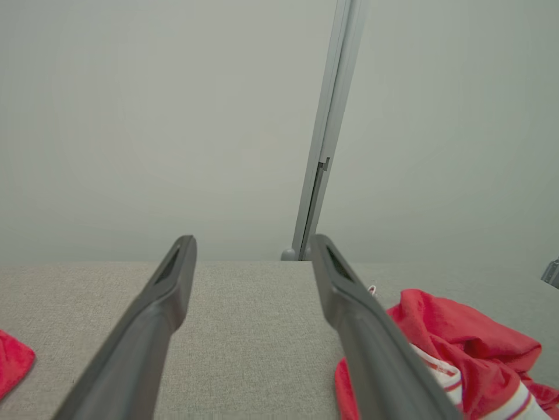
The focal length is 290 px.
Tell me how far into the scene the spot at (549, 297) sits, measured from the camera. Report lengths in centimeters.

Depth: 51.9 cm.

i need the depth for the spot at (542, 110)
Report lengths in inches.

It's roughly 32.4 in from the lens.

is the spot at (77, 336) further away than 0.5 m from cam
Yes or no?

no

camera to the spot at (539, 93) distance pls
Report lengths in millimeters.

Depth: 800 mm.

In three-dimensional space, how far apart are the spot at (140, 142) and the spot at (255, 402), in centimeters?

Just about 56.1 cm.

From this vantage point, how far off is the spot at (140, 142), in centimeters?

Close to 60.8 cm.

